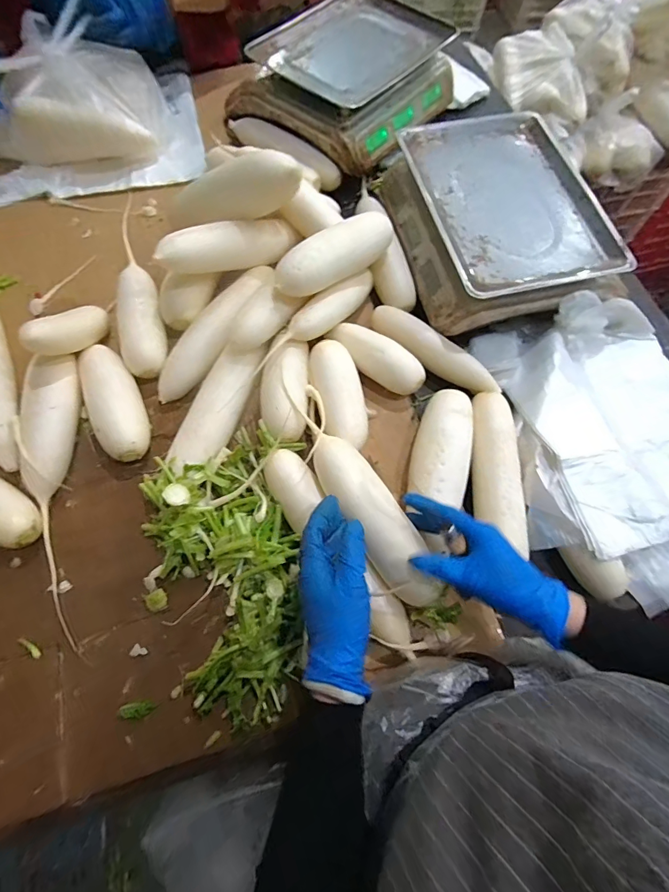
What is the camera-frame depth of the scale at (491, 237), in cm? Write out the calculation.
Opposite edges: (467, 118), (538, 312)
Physical span across the view ≈ 31.7 cm
Apparent span = √((538 − 467)² + (312 − 118)²) = 207 px
Focal length ≈ 420 px
Depth = focal length × physical span ÷ apparent span = 420 × 31.7 ÷ 207 = 64.3 cm
